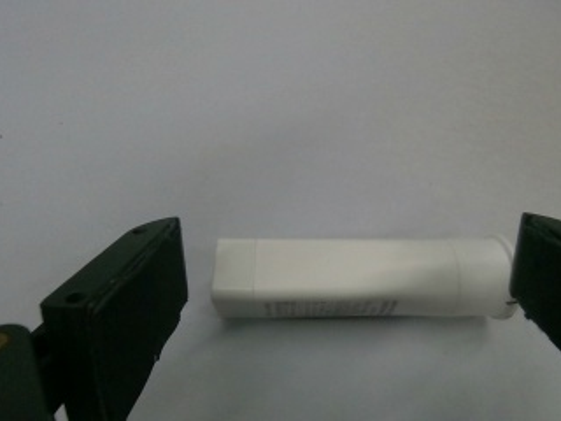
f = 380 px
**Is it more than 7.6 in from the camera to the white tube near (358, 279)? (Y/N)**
N

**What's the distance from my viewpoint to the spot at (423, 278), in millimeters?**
114

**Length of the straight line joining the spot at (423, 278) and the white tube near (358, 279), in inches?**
0.8

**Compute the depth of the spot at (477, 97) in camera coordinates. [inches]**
7.3

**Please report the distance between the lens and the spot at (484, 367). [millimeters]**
115

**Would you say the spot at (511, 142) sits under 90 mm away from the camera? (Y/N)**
N

